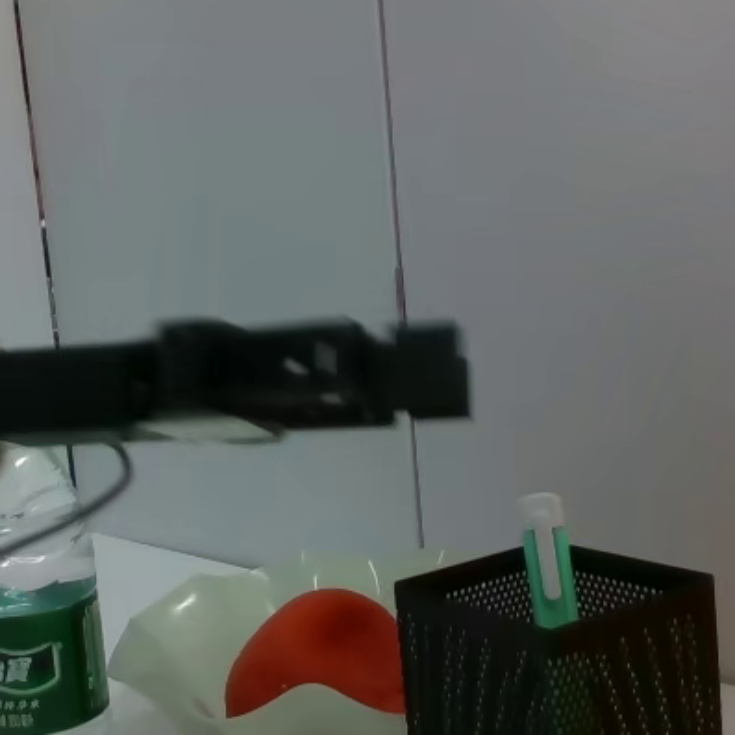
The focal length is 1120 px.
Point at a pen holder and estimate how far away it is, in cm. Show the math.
Location: (574, 734)
Endpoints: (408, 708), (718, 692)
Size in pixels = sqrt((718 - 408)**2 + (708 - 692)**2) = 310 px
Actual size ~ 9.5 cm
Distance from the camera = focal length * actual size / size in pixels = 1120 * 9.5 / 310 = 34.3 cm
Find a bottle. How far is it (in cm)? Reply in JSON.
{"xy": [30, 610], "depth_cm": 48.0}
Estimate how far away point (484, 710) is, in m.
0.344
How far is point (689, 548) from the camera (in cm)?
55.8
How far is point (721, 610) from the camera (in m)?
0.551
